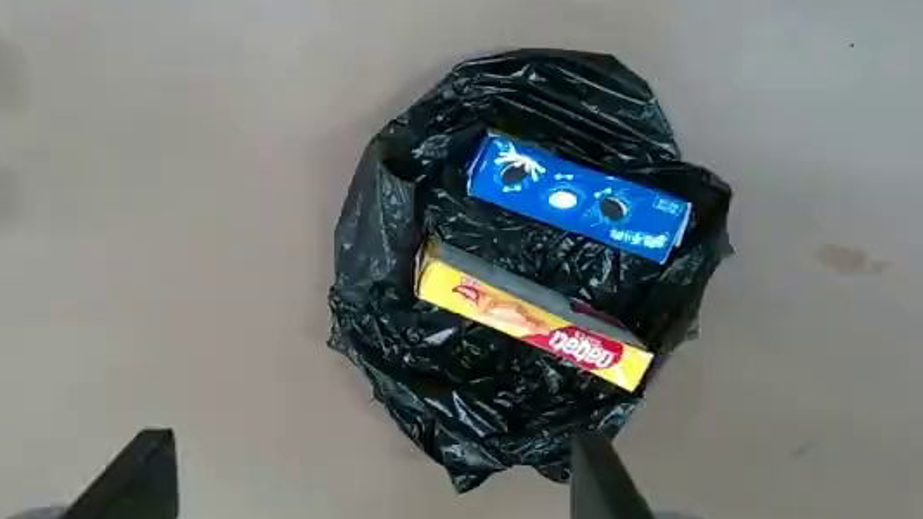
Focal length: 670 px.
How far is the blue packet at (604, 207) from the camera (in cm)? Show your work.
Real span ≈ 18.2 cm
Edge pixels: (474, 160), (682, 236)
Span in the image = √((682 − 474)² + (236 − 160)²) = 221 px
Depth = focal length × real span ÷ span in the image = 670 × 18.2 ÷ 221 = 55.2 cm
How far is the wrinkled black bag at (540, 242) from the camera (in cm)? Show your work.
Real span ≈ 33.8 cm
Edge pixels: (375, 396), (667, 125)
Span in the image = √((667 − 375)² + (396 − 125)²) = 398 px
Depth = focal length × real span ÷ span in the image = 670 × 33.8 ÷ 398 = 56.9 cm
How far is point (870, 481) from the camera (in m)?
0.682
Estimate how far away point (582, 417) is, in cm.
59.4
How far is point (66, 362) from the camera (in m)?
0.640
